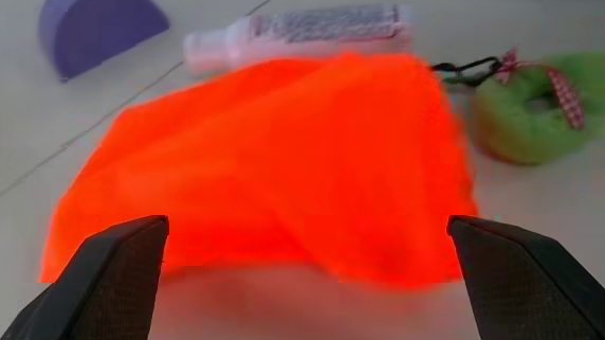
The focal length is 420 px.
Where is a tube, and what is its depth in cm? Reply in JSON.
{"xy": [298, 29], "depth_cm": 25.0}
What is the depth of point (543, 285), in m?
0.068
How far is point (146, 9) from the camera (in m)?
0.327
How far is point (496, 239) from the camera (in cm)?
8.3
